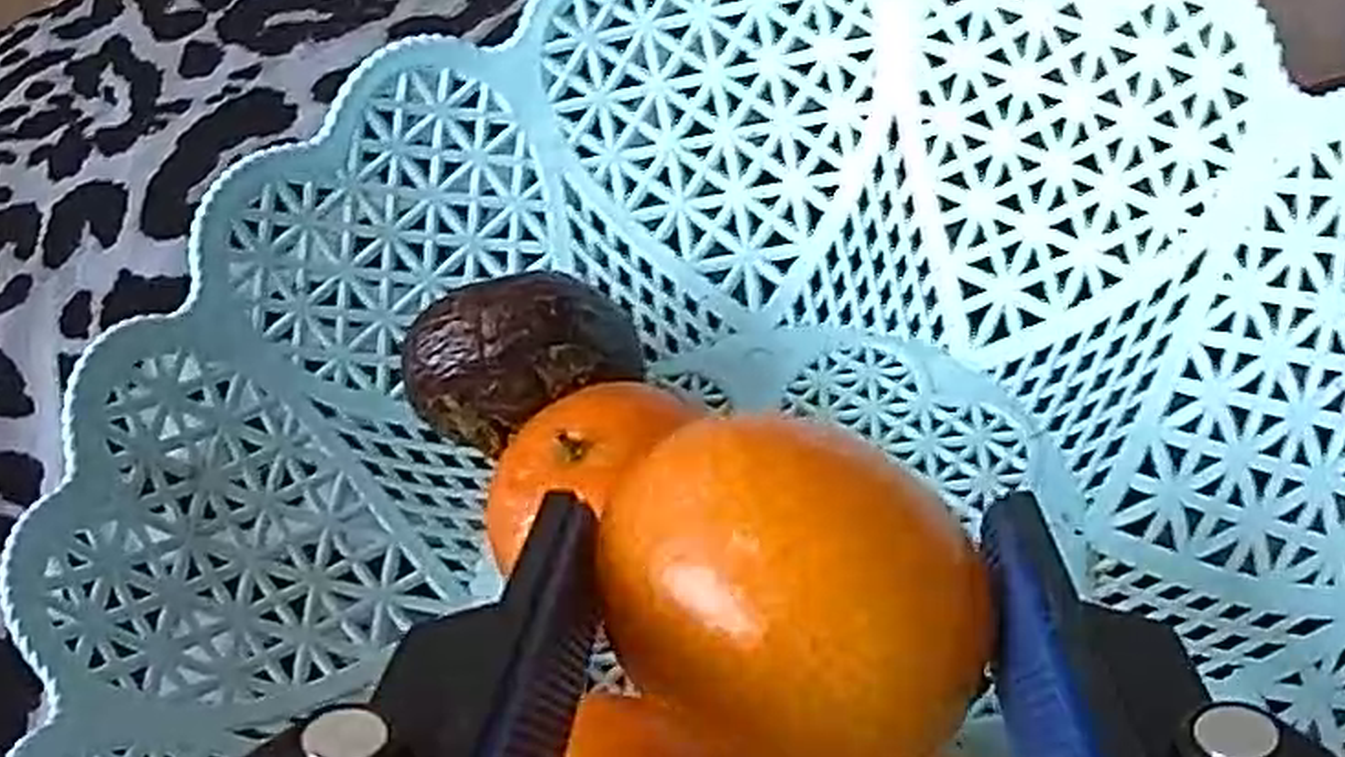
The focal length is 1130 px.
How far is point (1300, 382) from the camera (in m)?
0.151
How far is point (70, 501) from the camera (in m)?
0.154
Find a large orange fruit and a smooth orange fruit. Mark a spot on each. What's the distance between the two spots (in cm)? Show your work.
Large orange fruit: at (787, 583), depth ≈ 10.2 cm
Smooth orange fruit: at (603, 427), depth ≈ 16.1 cm
Difference in the image plane ≈ 2.7 cm
Depth difference = 16.1 - 10.2 = 5.9 cm
Distance = sqrt(difference in the image plane^2 + depth difference^2) = sqrt(2.7^2 + 5.9^2) = 6.5 cm
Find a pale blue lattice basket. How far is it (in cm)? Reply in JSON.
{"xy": [999, 204], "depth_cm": 20.2}
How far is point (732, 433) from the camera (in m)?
0.115
